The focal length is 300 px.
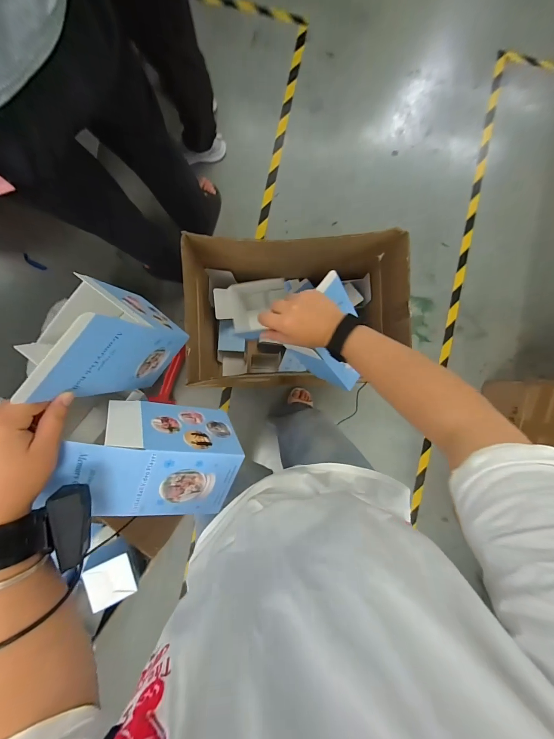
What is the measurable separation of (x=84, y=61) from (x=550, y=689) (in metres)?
0.844

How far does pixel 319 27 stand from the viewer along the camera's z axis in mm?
1321

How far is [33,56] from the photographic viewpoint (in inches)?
16.02

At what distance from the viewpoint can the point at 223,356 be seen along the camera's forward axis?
1.266 m

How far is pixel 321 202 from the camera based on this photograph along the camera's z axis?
1330 millimetres

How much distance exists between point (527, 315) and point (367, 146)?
1.088 meters

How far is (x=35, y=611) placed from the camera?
0.271 metres

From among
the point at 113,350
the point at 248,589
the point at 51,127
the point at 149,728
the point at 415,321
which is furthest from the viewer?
the point at 415,321

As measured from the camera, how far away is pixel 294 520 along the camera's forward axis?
32.3 centimetres

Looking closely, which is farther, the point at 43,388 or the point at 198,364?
the point at 198,364

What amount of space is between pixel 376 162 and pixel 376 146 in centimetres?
8.3

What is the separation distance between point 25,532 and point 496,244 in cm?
182.7

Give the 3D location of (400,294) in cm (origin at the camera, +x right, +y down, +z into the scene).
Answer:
(34.6, -21.2, 84.5)

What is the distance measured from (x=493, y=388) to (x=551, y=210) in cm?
94.4

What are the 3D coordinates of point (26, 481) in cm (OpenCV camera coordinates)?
(-21.7, 9.7, 26.1)

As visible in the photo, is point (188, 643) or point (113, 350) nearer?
point (188, 643)

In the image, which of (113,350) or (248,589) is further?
(113,350)

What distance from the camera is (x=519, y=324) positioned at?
1.409 m

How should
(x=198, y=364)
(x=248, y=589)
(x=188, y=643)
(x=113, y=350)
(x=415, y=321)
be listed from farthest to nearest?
(x=415, y=321) > (x=198, y=364) > (x=113, y=350) > (x=248, y=589) > (x=188, y=643)

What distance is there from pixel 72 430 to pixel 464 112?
6.276 feet

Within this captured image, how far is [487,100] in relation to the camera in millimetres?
1352

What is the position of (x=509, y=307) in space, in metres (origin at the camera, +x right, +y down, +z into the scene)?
(1.067, -0.286, 1.383)

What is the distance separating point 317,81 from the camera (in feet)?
4.429
